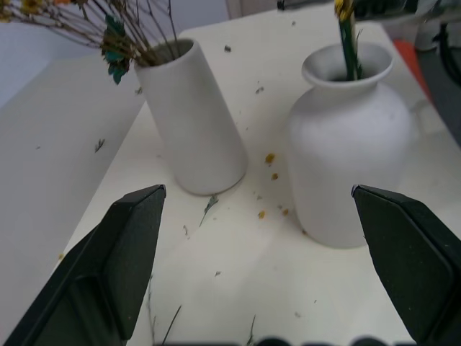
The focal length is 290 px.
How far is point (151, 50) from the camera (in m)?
0.218
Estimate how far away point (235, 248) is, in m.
0.244
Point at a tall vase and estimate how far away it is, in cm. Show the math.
Position in the image: (205, 154)
Edges: (159, 133), (225, 104)
Apparent span = sqrt((225 - 159)^2 + (133 - 104)^2) = 72 px
Real span: about 6.4 cm
Depth = focal length * real span / apparent span = 290 * 6.4 / 72 = 25.8 cm
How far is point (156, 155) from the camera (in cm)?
36.2
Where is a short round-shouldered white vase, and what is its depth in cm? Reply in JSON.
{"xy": [351, 132], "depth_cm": 15.1}
